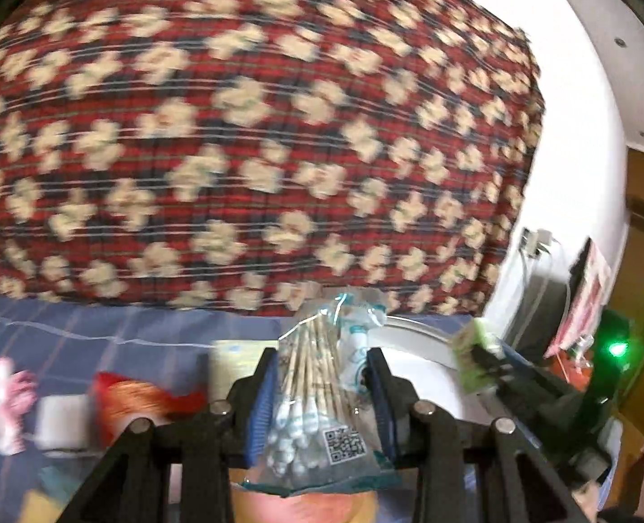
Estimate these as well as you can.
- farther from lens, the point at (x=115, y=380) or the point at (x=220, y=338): point at (x=220, y=338)
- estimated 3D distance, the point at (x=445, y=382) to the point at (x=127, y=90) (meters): 0.630
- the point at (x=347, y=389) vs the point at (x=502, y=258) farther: point at (x=502, y=258)
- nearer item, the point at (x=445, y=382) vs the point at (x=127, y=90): point at (x=127, y=90)
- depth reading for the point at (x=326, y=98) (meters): 0.359
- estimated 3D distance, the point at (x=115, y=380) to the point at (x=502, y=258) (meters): 0.833
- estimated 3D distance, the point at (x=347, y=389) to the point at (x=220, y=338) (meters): 0.314
